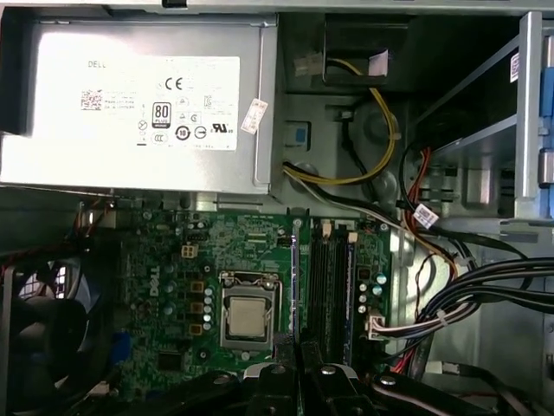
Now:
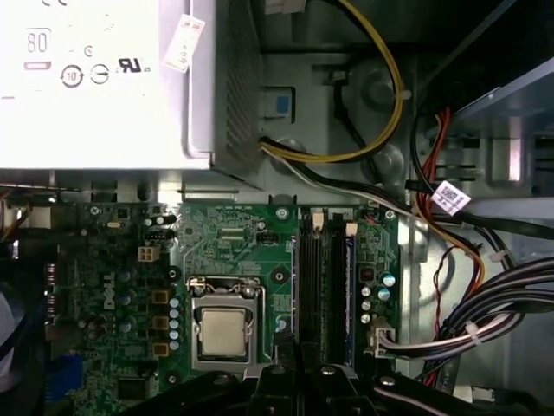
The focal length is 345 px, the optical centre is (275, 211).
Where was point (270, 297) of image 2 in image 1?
[286, 290]
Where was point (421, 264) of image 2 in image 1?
[409, 268]
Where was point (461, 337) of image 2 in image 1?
[433, 320]
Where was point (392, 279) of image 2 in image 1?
[384, 278]
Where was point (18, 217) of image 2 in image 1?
[92, 219]
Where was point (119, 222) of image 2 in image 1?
[166, 225]
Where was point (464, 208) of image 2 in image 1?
[435, 224]
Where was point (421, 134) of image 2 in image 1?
[411, 164]
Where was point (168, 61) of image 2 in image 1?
[244, 126]
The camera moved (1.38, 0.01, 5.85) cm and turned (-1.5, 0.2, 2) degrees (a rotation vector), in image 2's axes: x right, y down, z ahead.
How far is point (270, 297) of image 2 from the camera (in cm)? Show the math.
Same point in image 1: (286, 290)
Lens distortion: small
With the camera's turn undone = (286, 290) rotated by (1.5, -0.2, -2) degrees = (287, 280)
Disparity in x = 287 − 270 = 17 px
Pixels from centre = 287 − 275 = 12 px
Depth = (focal length × move right − pixels from centre × move ahead) / disparity = (345 × 1.38 − 12 × 5.85) / 17 = (476.1 − 70.2) / 17 = 405.9 / 17 = 23.9 cm
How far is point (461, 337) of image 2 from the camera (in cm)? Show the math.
Same point in image 1: (433, 320)
Lens distortion: small
With the camera's turn undone = (433, 320) rotated by (1.5, -0.2, -2) degrees = (434, 304)
Disparity in y = 304 − 337 = -33 px
Pixels from centre = 304 − 211 = 93 px
Depth = (focal length × move down − pixels from centre × move ahead) / disparity = (345 × 0.01 − 93 × 5.85) / (-33) = (3.45 − 544.05) / (-33) = -540.6 / (-33) = 16.4 cm
